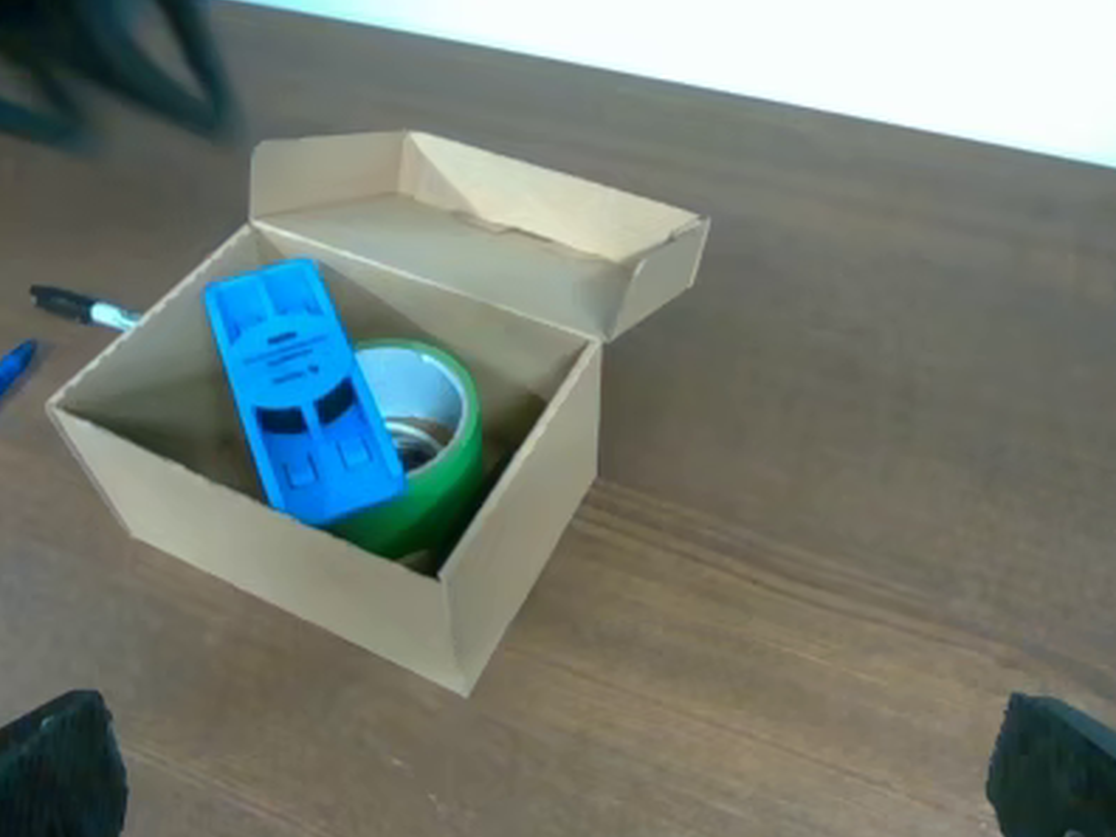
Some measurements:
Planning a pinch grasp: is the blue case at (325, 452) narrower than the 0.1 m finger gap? yes
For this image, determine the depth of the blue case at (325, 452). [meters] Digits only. 0.373
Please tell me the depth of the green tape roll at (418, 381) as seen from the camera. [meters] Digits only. 0.429
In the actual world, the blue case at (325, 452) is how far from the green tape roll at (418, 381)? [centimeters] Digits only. 7.0
